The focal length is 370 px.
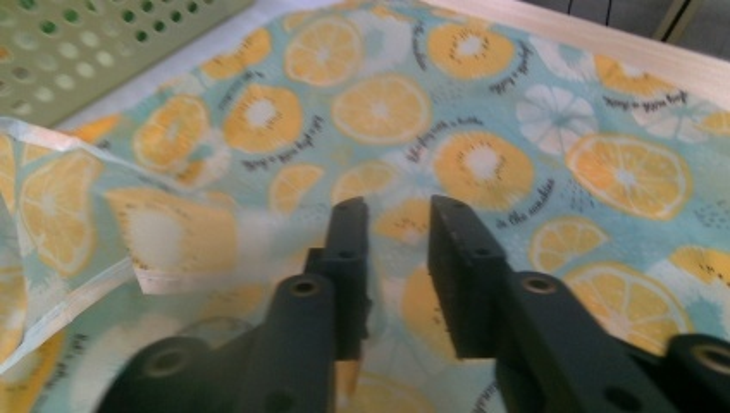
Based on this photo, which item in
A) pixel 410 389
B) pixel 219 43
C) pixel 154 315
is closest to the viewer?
pixel 410 389

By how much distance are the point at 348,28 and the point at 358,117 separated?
0.066 meters

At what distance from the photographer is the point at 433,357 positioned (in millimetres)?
136

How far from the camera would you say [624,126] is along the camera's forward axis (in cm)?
18.7

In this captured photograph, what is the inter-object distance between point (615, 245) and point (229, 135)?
191 millimetres

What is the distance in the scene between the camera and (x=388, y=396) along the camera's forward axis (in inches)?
5.19

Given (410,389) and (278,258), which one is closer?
(410,389)

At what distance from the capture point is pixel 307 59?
8.60 inches

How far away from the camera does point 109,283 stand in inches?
6.24

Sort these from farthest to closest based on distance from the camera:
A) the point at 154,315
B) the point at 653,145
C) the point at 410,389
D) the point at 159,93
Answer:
the point at 159,93 > the point at 653,145 > the point at 154,315 > the point at 410,389

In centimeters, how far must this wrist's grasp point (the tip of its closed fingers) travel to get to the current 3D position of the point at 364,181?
6.9

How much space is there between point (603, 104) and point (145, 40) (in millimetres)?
301

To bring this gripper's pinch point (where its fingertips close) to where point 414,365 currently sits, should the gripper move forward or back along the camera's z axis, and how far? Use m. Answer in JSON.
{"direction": "forward", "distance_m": 0.024}

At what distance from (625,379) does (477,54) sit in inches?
7.56

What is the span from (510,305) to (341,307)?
3.2 centimetres

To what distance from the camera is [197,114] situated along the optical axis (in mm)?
216

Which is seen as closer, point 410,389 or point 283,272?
point 410,389

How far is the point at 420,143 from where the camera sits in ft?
0.601

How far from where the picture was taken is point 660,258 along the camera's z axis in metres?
0.149

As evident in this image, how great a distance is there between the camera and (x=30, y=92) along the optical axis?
235mm

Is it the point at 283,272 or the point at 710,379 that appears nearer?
the point at 710,379

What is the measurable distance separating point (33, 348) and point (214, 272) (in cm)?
7.2

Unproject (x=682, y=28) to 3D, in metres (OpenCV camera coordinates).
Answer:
(0.925, -0.519, 1.077)

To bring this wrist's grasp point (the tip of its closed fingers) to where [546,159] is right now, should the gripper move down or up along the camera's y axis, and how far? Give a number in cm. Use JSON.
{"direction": "up", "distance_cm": 3.1}

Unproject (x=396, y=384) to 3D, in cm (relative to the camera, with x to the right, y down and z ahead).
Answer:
(1.2, 6.4, 13.4)

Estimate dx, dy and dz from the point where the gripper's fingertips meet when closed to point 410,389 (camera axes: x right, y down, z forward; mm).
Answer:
(8, 57, 20)

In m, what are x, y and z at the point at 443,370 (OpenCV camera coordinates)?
(0.029, 0.059, 0.134)
